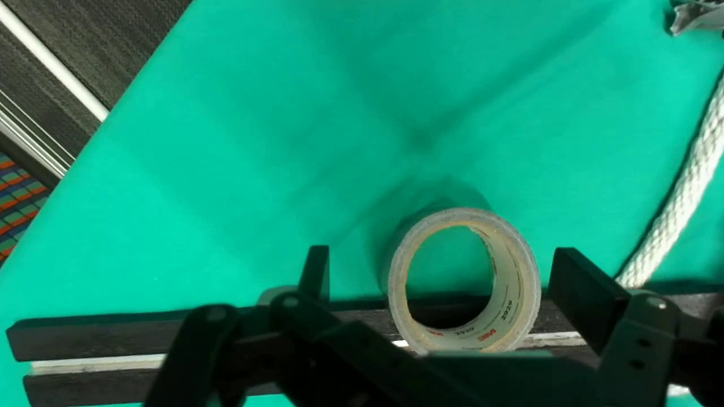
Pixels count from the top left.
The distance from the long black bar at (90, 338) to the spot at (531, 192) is 13.0 in.
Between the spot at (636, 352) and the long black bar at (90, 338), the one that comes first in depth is the spot at (636, 352).
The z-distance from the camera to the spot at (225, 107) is 10.5 in.
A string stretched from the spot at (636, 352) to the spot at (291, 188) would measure 9.0 in.
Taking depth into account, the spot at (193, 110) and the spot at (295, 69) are 2.8 in apart.
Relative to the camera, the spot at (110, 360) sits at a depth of 12.0 in.
